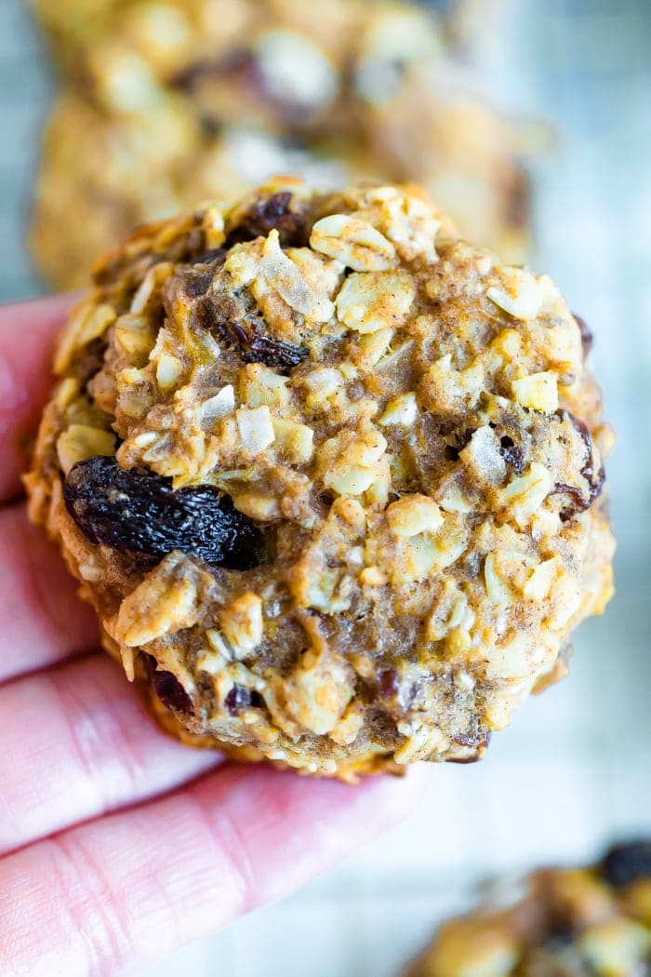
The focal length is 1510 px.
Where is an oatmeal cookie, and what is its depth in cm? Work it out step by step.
Location: (329, 475)
Opposite edges: (149, 227), (499, 725)
Apparent size = √((499 - 149)² + (725 - 227)²) = 609 px
Actual size ≈ 6.0 cm
Depth = focal length · actual size / apparent size = 1510 · 6.0 / 609 = 14.9 cm
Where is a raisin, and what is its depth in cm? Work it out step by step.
Location: (157, 515)
Opposite edges: (63, 487), (262, 549)
Apparent size = √((262 - 63)² + (549 - 487)²) = 208 px
Actual size ≈ 2.0 cm
Depth = focal length · actual size / apparent size = 1510 · 2.0 / 208 = 14.5 cm
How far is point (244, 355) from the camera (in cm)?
15.0
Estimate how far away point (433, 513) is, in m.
0.144
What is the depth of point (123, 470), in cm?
14.7
